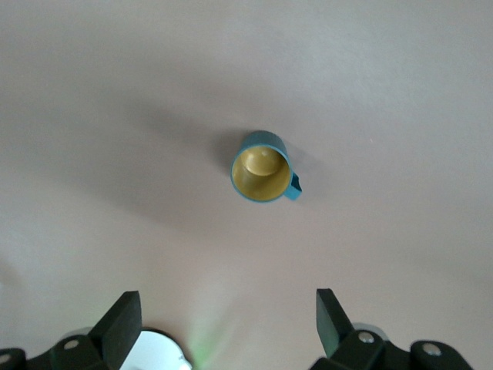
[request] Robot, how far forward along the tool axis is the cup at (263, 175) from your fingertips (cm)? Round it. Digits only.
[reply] 32
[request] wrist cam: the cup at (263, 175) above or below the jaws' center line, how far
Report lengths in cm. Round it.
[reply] 4 up
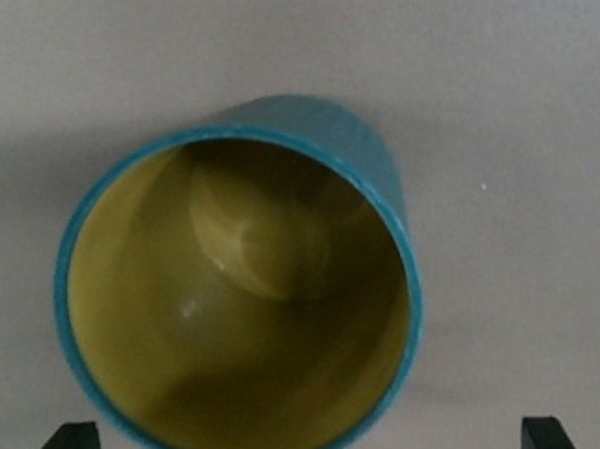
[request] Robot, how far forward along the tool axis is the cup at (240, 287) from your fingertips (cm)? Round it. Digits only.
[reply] 8
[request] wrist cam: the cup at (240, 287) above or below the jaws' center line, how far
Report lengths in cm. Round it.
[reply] 1 up
